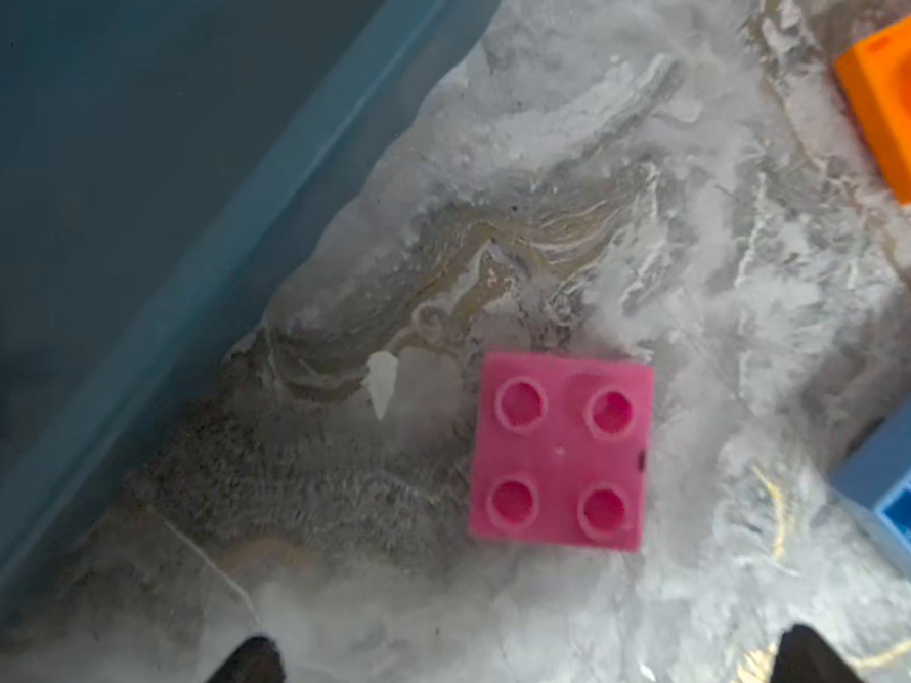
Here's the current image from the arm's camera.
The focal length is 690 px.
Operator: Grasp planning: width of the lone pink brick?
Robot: approx. 3.1 centimeters
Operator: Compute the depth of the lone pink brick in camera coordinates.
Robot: approx. 12.5 centimeters
